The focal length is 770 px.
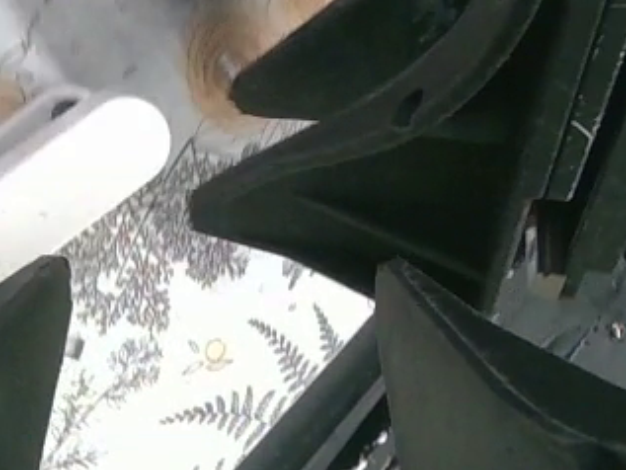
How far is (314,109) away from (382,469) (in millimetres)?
150

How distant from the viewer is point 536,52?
129 mm

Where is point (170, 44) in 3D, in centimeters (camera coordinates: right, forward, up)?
(-4.3, 22.8, 5.8)

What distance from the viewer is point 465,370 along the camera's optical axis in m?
0.097

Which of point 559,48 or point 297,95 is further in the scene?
point 297,95

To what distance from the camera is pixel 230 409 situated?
255 millimetres

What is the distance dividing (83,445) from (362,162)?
0.120 m

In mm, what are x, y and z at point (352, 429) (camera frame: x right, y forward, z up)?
(14, 299, -73)

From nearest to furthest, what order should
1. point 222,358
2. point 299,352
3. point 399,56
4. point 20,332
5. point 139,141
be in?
point 20,332 < point 139,141 < point 399,56 < point 222,358 < point 299,352

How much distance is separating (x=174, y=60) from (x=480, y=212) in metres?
0.108

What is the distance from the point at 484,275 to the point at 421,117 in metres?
0.045

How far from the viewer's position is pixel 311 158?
0.170 m

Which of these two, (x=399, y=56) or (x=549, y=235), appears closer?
(x=549, y=235)

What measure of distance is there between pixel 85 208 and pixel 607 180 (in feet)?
0.365

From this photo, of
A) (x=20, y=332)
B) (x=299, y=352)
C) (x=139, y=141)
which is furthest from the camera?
(x=299, y=352)

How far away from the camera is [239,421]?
0.258 metres

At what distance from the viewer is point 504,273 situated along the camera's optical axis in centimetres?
17.0

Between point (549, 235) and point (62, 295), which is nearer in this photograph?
point (62, 295)

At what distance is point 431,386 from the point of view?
114mm

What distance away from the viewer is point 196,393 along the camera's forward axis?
0.807ft

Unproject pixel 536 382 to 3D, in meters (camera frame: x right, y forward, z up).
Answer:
(0.025, 0.091, -0.016)

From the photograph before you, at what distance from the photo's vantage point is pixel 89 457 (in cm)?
22.3

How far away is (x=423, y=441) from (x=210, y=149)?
143mm
